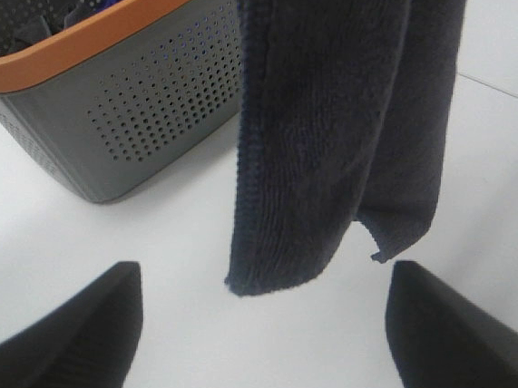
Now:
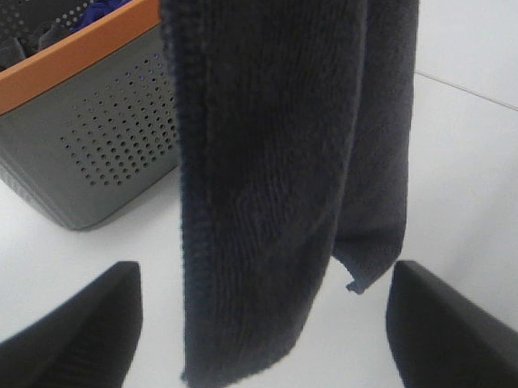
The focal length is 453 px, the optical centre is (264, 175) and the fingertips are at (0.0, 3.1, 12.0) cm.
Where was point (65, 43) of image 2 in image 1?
[99, 17]
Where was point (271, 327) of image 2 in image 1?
[304, 247]
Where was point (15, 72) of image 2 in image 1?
[48, 45]
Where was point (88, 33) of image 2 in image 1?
[122, 8]
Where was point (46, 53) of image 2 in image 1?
[79, 27]
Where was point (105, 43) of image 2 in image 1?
[134, 20]
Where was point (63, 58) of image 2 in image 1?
[95, 32]
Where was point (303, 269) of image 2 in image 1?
[335, 205]
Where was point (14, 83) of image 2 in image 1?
[47, 56]
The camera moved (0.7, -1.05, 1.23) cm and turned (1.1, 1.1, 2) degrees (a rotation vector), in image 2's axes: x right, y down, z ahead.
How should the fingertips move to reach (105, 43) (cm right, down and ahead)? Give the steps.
In image 1: (134, 20)
Lens distortion: small
Without the rotation = (134, 20) rotated by (-1.1, -1.1, -2) degrees = (120, 34)
Shift in x = 120 − 105 = 15 px
Pixels from centre = 120 − 264 = -144 px
Depth = (focal length × move right − pixels from centre × move ahead) / shift = (453 × 0.7 − (-144) × 1.23) / 15 = (317.1 − (-177.12)) / 15 = 494.22 / 15 = 32.9 cm
Right of the camera ≈ -11.4 cm
Down from the camera ≈ -9.5 cm
Offset = (right, down, depth) − fingertips = (-11.4, -9.5, 32.9) − (0.0, 3.1, 12.0) = (-11.4, -12.6, 20.9) cm
Between the fingers? no
